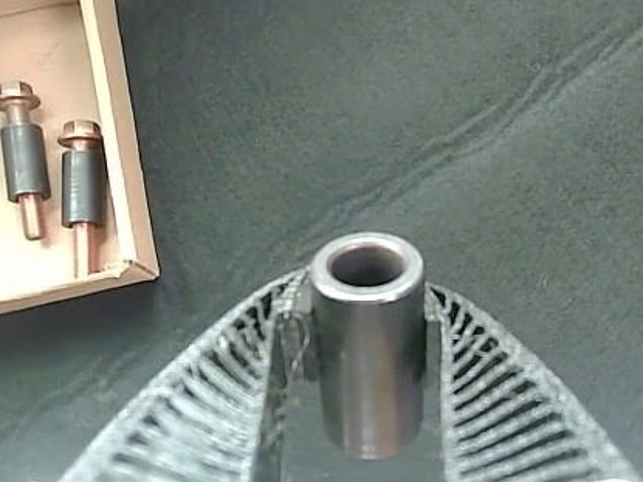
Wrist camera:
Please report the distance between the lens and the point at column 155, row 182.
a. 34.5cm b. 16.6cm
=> a
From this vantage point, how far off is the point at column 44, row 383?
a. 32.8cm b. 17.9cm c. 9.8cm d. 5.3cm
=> a
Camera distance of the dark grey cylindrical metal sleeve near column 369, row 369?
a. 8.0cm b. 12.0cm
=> b
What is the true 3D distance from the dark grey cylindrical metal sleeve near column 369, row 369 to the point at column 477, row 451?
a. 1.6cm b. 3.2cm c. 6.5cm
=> b
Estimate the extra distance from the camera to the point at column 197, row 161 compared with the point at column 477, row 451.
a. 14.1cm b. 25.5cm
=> b
